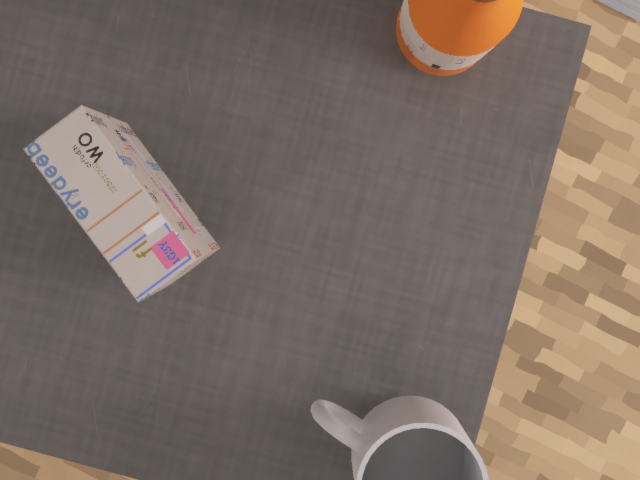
[request] How far back from the lens is the spot at pixel (379,335)? Round it.
[reply] ~86 centimeters
[request] Give me the depth of the spot at pixel (466,69). Round it.
[reply] ~85 centimeters
[request] Need to know the nearer one: the box @ (121,200) or the mug @ (404,447).
[reply] The box
